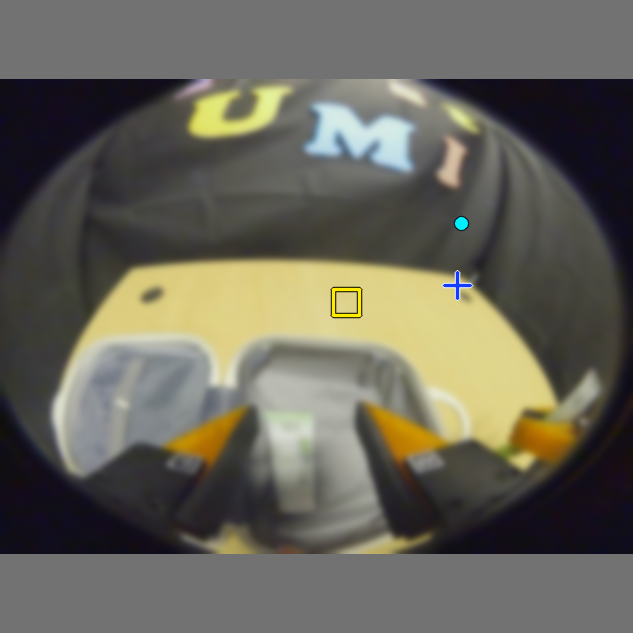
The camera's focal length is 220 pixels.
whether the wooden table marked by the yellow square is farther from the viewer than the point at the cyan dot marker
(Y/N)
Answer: N.
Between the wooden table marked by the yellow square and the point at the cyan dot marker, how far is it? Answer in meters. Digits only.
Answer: 0.843
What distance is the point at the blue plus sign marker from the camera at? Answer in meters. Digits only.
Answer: 0.739
